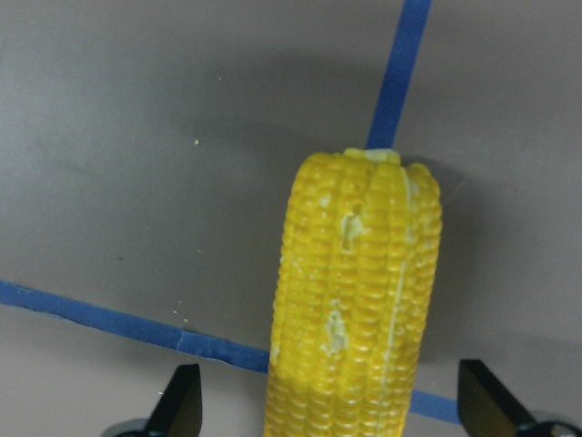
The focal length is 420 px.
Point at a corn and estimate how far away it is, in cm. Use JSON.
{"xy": [360, 300], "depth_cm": 12.1}
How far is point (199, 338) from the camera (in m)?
0.174
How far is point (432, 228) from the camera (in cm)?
12.4
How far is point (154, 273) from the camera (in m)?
0.172
